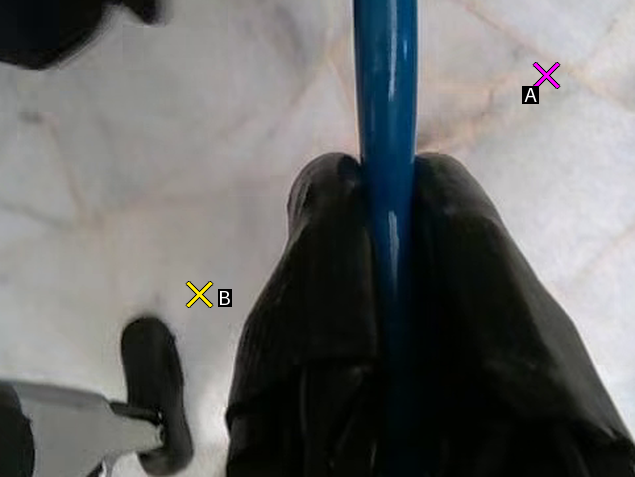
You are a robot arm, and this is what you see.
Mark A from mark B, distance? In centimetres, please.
Best guess: 48.8 centimeters.
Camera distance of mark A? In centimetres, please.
Looks like 61.1 centimeters.
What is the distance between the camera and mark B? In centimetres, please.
Depth: 65.6 centimeters.
